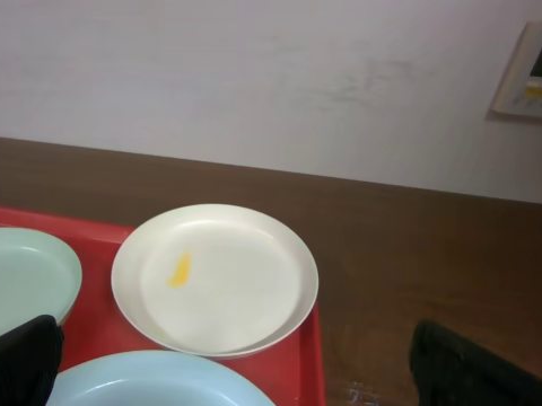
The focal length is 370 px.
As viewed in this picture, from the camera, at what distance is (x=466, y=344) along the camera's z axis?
0.261 ft

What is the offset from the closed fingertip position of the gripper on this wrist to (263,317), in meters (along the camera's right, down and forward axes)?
(0.003, 0.066, 0.228)

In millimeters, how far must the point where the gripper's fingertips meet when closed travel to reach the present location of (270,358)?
217

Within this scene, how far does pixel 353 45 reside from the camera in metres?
0.540

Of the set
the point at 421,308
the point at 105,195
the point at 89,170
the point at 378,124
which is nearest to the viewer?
the point at 421,308

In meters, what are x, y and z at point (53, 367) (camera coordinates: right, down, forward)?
(-0.055, 0.042, 0.087)

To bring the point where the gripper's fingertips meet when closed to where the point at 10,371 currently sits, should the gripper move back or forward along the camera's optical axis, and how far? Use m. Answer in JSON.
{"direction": "back", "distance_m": 0.024}

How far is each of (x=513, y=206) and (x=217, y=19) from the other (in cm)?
55.2

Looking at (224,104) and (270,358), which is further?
(224,104)

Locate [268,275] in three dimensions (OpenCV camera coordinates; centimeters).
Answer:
(-0.3, 7.2, 36.5)

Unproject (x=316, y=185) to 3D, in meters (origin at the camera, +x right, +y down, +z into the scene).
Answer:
(0.072, -0.028, 0.601)

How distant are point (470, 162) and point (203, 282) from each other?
0.500m

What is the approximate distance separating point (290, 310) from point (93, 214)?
27.1 centimetres

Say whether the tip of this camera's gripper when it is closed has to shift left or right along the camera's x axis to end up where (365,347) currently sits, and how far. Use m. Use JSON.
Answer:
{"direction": "right", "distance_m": 0.089}

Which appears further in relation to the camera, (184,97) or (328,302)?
(184,97)

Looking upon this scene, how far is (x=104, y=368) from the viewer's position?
0.239m

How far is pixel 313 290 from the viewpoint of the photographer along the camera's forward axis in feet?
1.109

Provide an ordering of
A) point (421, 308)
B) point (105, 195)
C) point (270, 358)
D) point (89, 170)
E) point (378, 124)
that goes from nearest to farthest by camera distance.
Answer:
point (270, 358), point (421, 308), point (105, 195), point (89, 170), point (378, 124)

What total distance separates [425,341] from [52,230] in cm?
40.2

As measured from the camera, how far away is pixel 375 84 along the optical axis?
1.856 ft

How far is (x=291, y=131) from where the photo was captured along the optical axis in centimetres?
60.1

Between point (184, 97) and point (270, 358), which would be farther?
point (184, 97)

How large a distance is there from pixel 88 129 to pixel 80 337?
16.79 inches

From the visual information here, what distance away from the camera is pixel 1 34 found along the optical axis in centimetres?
52.2

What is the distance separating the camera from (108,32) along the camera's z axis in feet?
1.723

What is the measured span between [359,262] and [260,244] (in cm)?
12.0

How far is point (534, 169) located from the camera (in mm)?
633
